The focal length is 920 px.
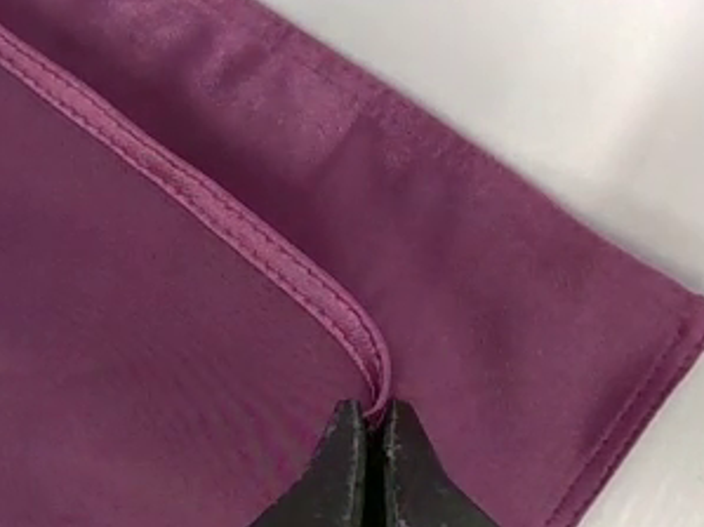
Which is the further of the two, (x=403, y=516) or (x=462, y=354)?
(x=462, y=354)

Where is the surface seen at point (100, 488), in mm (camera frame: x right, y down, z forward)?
(-57, 51, 209)

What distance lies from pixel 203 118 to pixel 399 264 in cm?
5.4

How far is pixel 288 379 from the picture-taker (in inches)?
8.10

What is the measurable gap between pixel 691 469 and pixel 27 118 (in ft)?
0.559

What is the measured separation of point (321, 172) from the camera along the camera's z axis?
206 millimetres

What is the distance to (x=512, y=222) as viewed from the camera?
206 mm

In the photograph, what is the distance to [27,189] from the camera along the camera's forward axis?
204 mm

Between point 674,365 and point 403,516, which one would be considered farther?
point 674,365

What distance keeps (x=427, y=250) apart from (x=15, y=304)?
92mm

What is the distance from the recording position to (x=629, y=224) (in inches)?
8.18

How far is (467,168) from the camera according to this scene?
20.5 centimetres

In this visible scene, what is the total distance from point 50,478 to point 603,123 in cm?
14.9

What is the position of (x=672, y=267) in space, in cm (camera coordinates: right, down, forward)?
(7.4, 0.1, 20.8)

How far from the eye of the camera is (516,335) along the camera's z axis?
0.209 metres

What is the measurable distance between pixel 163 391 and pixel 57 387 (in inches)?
0.93

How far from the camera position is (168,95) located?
204 mm

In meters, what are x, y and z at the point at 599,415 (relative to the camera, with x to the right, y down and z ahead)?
(0.057, 0.035, 0.211)

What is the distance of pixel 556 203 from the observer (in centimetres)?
20.7
